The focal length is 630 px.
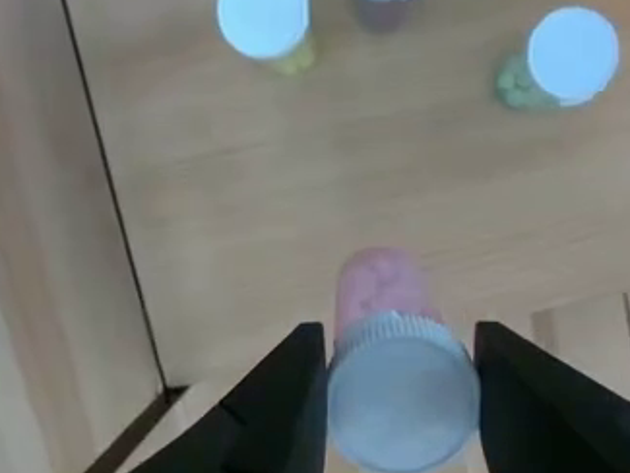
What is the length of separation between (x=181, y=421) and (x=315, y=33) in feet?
0.637

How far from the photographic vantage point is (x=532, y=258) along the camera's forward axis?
24.6 centimetres

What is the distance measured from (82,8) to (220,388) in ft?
0.582

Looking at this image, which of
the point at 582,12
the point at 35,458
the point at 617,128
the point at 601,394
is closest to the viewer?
the point at 601,394

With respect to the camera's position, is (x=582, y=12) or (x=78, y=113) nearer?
(x=582, y=12)

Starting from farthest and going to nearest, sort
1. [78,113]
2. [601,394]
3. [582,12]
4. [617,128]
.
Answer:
[78,113], [617,128], [582,12], [601,394]

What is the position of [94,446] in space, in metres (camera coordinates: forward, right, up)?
(0.319, -0.110, -0.105)

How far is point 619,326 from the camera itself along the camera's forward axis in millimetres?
289

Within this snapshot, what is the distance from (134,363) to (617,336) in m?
0.232

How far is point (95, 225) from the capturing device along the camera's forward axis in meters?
0.307

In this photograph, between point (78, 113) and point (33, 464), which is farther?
point (33, 464)

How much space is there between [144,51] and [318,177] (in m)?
0.083

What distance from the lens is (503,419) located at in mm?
88

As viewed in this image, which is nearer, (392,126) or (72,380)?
(392,126)

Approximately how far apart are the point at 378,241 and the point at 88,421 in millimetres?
178

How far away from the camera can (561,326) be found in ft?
0.956

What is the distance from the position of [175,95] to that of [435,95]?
0.101 metres

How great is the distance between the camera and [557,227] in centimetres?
24.3

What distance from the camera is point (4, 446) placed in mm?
323

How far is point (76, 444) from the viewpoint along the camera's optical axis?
0.320 m

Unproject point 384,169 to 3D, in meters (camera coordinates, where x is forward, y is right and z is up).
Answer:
(0.247, 0.028, 0.026)

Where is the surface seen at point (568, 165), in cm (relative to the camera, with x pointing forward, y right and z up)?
(24.0, 9.9, 2.7)

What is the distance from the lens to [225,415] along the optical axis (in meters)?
0.072
